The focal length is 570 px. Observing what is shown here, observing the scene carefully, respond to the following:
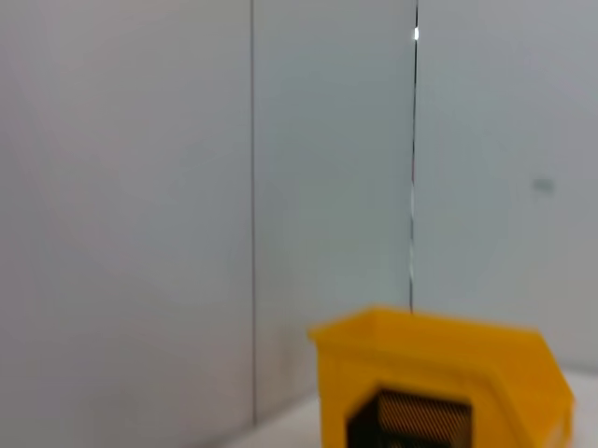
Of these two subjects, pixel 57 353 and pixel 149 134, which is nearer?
pixel 57 353

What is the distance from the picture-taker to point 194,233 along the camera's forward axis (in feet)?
1.780

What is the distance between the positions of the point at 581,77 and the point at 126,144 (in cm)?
63.0

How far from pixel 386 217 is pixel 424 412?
1.521 ft

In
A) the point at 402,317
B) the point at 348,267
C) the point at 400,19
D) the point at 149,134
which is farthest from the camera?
the point at 400,19

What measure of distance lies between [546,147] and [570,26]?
0.167 meters

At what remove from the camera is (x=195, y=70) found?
1.757 feet

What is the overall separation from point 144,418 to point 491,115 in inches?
25.31

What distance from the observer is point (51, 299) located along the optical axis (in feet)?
1.416

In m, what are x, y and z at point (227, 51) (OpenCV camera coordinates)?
(-0.065, -0.174, 0.568)

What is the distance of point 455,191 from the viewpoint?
34.90 inches

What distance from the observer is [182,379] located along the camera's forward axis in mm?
540

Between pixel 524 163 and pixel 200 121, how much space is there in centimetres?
51.2

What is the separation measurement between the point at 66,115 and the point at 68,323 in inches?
6.29

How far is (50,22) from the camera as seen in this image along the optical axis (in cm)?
42.1

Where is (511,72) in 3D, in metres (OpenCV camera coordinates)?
(0.317, -0.224, 0.833)

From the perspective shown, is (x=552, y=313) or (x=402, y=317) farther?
(x=552, y=313)

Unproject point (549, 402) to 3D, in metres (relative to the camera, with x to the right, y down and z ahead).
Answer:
(0.238, 0.164, 0.533)

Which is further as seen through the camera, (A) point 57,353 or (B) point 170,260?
(B) point 170,260

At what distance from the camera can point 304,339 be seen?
2.272 ft

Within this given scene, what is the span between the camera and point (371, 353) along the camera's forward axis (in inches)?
20.15

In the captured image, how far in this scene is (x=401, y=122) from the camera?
88.0cm

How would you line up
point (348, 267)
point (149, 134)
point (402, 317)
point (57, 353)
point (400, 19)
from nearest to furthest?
point (57, 353) < point (149, 134) < point (402, 317) < point (348, 267) < point (400, 19)
